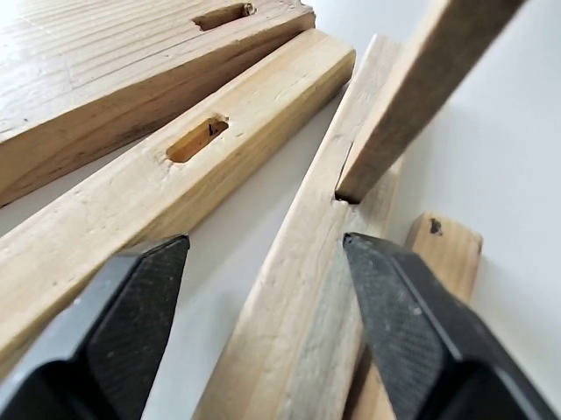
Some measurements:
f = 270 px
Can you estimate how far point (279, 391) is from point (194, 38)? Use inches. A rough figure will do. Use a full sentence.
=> The actual distance between point (194, 38) and point (279, 391) is close to 6 inches.
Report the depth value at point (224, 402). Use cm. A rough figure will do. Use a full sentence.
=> Seen from the camera, point (224, 402) lies at a depth of 7 centimetres.
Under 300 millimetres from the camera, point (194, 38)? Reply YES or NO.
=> YES.
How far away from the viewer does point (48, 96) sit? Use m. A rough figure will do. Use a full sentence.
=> From the viewpoint of this photo, point (48, 96) is 0.11 metres away.
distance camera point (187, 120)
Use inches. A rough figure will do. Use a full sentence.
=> Seen from the camera, point (187, 120) lies at a depth of 5 inches.
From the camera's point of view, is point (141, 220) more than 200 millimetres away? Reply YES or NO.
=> NO.
